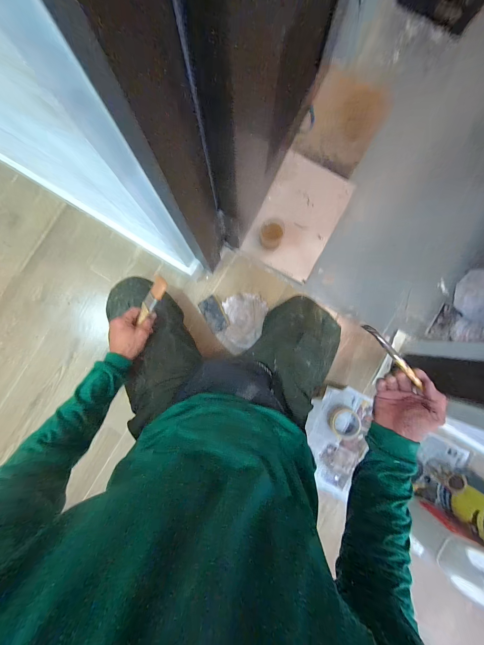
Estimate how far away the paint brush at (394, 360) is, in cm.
36.5
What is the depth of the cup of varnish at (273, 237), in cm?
76.2
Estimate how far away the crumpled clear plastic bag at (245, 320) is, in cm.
77.3
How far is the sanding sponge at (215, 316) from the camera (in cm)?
77.9
